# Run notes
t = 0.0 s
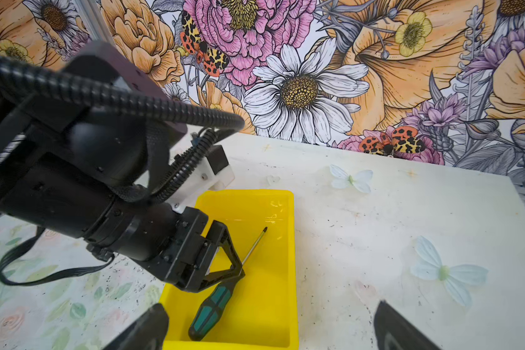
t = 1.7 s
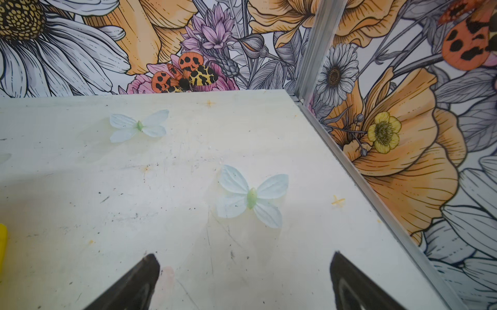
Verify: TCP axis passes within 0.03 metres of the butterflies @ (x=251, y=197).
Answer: no
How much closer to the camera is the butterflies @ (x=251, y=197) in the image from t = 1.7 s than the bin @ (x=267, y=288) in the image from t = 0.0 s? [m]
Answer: 0.105
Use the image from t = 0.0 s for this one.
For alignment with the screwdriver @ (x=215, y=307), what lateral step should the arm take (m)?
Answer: left 0.074
